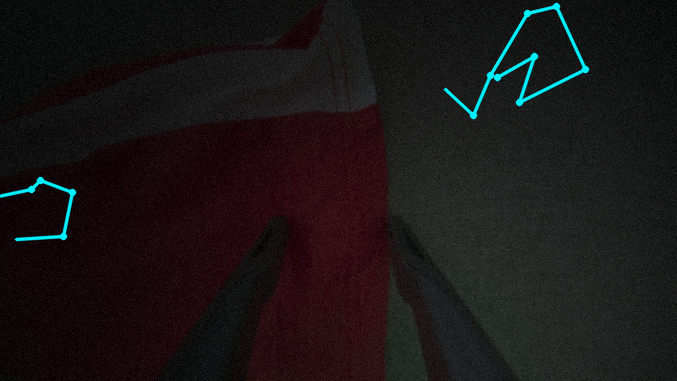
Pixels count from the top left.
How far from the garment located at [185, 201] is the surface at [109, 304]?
5.9 cm.
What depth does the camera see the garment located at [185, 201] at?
11.5 cm.
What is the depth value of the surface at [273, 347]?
10.3 cm.
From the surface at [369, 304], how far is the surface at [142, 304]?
9.9 cm.
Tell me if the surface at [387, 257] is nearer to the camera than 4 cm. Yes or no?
No.
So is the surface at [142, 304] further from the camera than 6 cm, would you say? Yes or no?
Yes.
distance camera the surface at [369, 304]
10.1 cm.
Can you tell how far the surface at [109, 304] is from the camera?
11.4 cm.
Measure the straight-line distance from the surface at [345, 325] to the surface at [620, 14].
17.5 cm.
